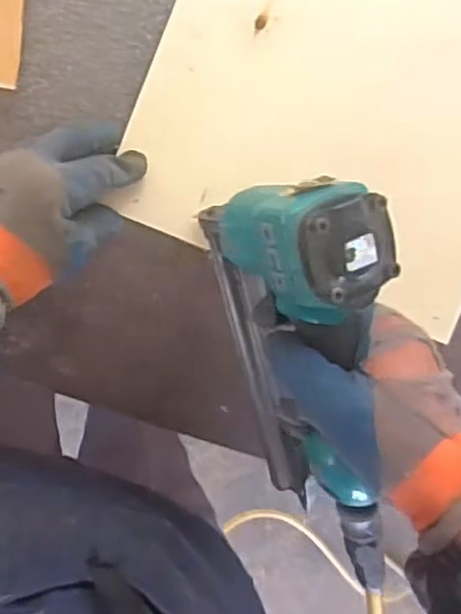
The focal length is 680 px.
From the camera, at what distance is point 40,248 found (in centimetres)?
41.6

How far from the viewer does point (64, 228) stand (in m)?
0.42

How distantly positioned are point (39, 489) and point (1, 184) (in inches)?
12.66

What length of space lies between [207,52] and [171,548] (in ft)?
1.41

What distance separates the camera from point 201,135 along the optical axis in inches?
19.20

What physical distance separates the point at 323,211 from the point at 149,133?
0.616ft

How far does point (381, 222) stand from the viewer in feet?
1.15

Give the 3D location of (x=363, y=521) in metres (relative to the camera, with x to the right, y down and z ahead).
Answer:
(0.078, 0.128, 0.453)

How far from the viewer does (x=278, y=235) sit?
1.159ft

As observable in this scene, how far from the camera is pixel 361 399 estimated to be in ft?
1.23

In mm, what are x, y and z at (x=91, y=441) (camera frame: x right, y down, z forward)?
(-200, 184, 965)

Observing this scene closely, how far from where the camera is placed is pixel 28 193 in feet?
1.30

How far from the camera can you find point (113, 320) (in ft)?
1.77

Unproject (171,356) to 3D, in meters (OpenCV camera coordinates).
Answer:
(-0.050, 0.037, 0.546)

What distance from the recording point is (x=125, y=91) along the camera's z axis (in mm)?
482
